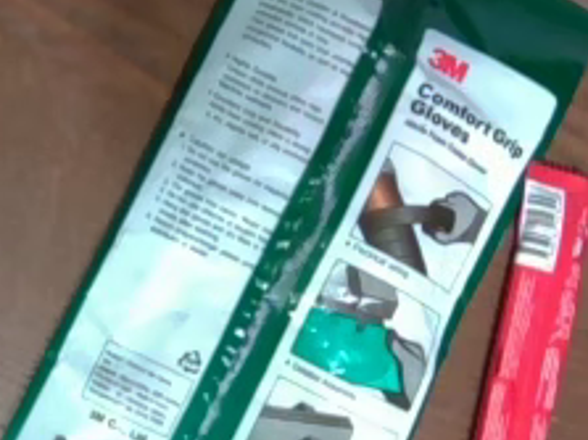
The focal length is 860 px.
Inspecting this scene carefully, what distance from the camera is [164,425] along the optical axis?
304 mm

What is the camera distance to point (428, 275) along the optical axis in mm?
329

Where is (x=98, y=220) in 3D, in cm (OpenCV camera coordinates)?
(-7.3, 0.0, 31.2)

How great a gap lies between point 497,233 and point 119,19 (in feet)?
0.54

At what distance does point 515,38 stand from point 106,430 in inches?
8.41

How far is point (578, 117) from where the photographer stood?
0.36 metres

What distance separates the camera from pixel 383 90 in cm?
32.5

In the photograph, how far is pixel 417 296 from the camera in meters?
0.33

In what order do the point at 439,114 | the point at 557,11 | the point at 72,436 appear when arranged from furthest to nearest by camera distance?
the point at 557,11 → the point at 439,114 → the point at 72,436

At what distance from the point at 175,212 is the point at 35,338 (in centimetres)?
7.0

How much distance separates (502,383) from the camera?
13.40 inches

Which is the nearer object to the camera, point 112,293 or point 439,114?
point 112,293

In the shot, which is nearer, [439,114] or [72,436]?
[72,436]

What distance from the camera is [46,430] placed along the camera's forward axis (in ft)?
0.97

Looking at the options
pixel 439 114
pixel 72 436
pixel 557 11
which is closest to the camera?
pixel 72 436

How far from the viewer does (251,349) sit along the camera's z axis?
1.026ft

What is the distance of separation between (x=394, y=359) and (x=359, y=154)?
2.98 inches

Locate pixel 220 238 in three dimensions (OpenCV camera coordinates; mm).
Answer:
(-28, 7, 312)

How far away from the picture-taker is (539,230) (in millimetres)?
346

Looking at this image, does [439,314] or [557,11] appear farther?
[557,11]

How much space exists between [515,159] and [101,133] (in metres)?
0.16

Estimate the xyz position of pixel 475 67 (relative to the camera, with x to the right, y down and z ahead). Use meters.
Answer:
(0.066, -0.058, 0.338)

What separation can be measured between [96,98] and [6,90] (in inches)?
1.32
